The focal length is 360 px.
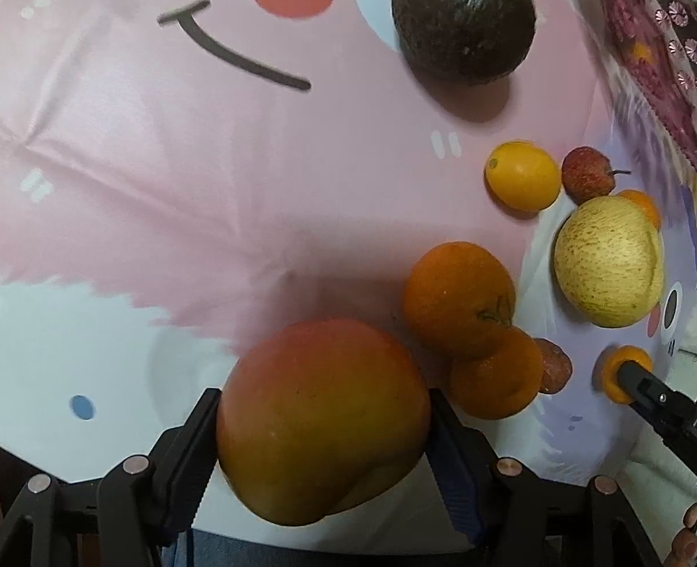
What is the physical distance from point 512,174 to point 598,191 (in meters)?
0.068

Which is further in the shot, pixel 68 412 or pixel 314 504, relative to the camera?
pixel 68 412

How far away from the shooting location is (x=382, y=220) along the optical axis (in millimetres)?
140

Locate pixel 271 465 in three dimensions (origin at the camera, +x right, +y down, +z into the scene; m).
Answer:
(-0.018, 0.044, 0.076)

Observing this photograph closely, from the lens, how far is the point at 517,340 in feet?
0.460

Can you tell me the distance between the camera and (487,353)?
132 mm

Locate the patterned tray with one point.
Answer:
(666, 47)

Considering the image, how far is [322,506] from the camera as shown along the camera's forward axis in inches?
3.11

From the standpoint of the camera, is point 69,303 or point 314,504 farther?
point 69,303

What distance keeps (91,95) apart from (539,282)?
227 millimetres

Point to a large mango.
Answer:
(320,422)

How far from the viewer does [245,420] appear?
0.269 ft

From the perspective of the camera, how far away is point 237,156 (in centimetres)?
11.9

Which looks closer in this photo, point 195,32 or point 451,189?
point 195,32

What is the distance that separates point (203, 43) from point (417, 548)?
30.8 centimetres

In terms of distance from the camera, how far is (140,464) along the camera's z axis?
0.067 m

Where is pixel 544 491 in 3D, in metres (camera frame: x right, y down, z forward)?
(0.047, 0.047, 0.063)

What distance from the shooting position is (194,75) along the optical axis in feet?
0.352

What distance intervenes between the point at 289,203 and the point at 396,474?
0.323 feet
